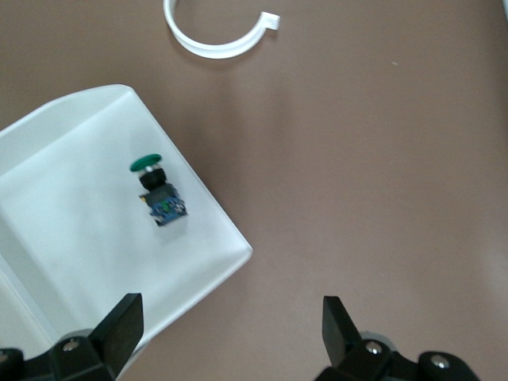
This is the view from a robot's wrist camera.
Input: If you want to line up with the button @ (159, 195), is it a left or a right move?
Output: left
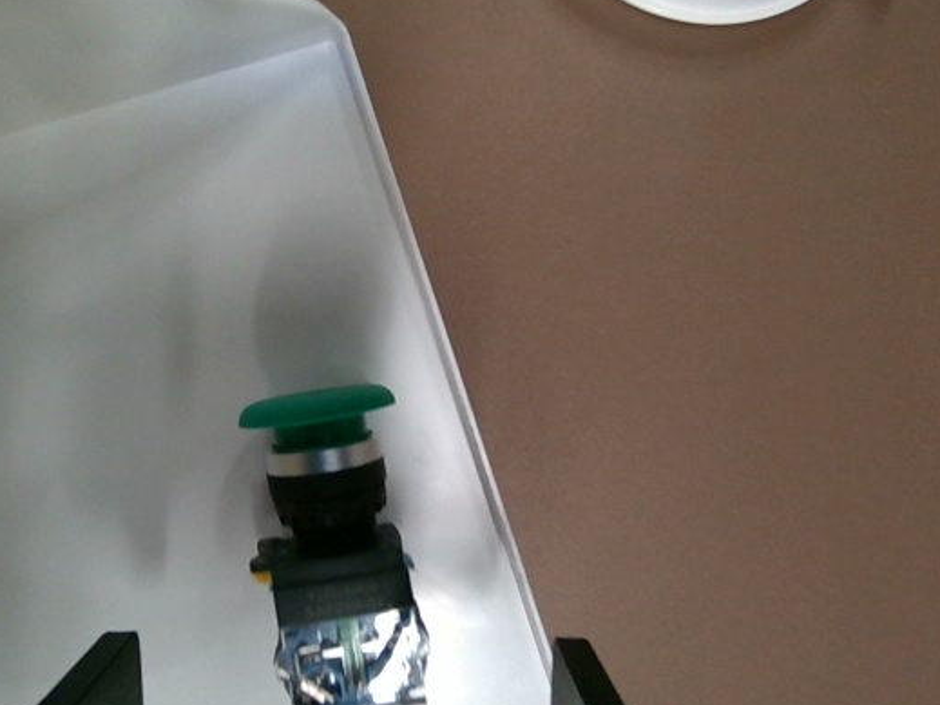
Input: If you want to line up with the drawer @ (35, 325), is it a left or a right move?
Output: left
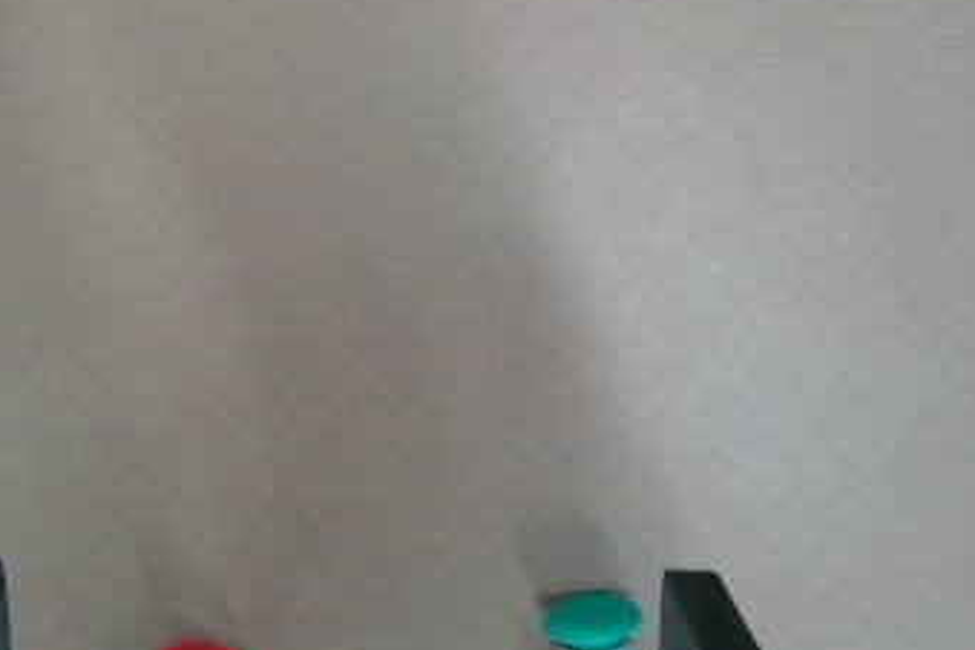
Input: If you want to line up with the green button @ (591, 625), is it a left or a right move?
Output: right
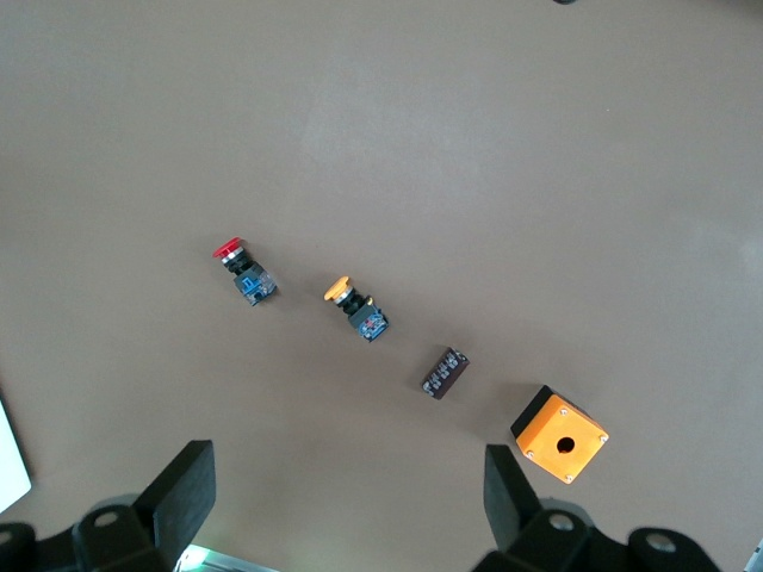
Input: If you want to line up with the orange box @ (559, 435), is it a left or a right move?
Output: right
